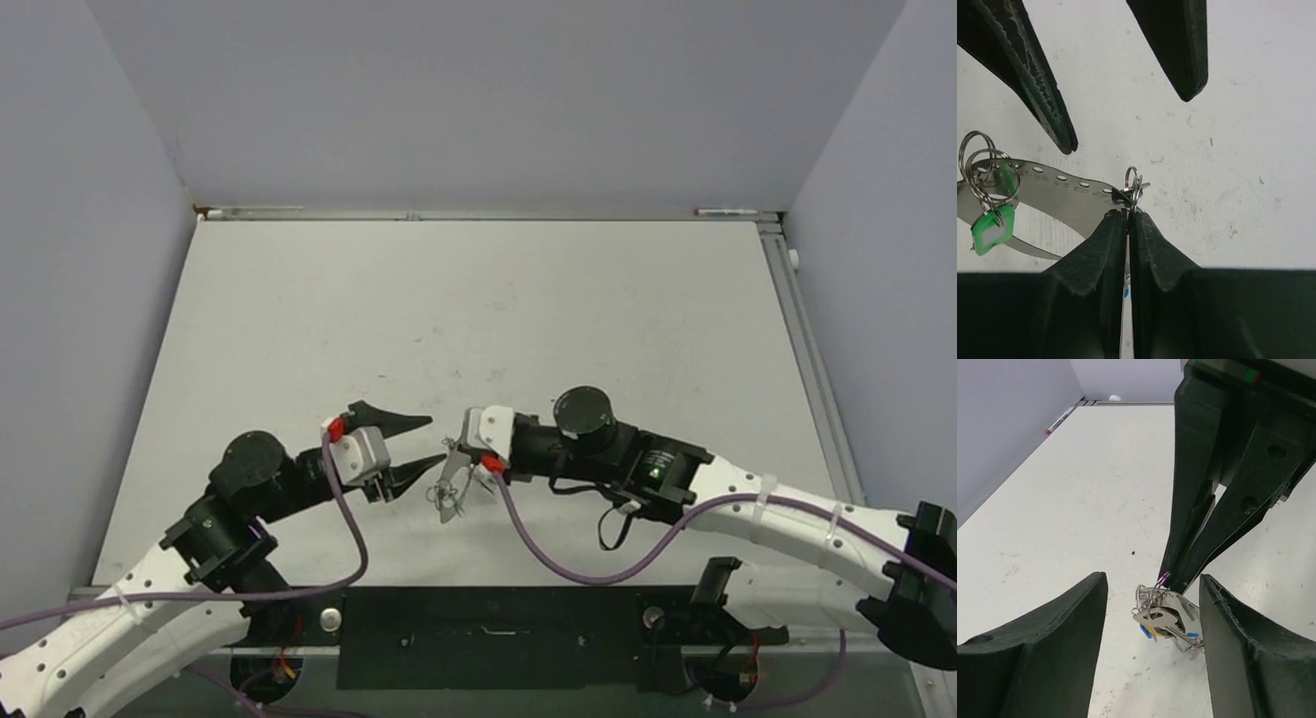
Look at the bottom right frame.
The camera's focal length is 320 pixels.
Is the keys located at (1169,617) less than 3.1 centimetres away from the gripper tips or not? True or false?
false
